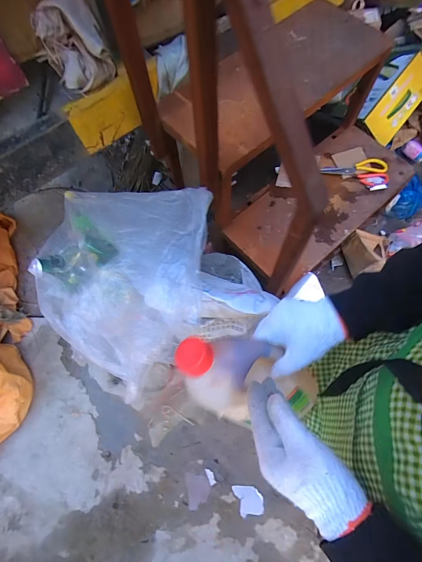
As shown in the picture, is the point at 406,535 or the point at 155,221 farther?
the point at 155,221

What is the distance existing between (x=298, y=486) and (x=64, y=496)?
118.0 cm

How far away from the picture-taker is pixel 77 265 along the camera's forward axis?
1.016 metres

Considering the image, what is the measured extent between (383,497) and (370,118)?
4.374 ft

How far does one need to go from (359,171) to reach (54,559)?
5.795 feet

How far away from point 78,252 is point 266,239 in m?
0.648

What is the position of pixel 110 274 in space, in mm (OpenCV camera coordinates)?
(-274, -18, 816)

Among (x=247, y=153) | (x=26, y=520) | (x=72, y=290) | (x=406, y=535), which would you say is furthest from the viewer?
(x=26, y=520)

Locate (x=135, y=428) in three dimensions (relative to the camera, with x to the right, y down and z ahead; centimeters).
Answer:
(-29.3, 57.0, 114.2)

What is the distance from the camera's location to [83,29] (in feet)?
2.348

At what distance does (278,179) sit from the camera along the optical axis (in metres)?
1.166

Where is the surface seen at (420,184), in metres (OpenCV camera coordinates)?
(1.022, -0.472, 1.483)

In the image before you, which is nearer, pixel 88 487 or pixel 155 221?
pixel 155 221

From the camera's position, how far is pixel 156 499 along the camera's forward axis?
105.7cm

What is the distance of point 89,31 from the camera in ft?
2.390

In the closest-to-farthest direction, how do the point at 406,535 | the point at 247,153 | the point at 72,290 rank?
the point at 406,535
the point at 247,153
the point at 72,290

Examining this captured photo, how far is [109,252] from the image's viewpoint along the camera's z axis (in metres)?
0.995

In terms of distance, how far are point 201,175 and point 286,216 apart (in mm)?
359

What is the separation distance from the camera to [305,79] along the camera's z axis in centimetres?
89.7

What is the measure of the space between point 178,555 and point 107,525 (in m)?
0.263

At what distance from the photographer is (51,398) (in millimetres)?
1199

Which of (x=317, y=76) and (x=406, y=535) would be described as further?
(x=317, y=76)

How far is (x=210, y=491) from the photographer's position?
3.492ft
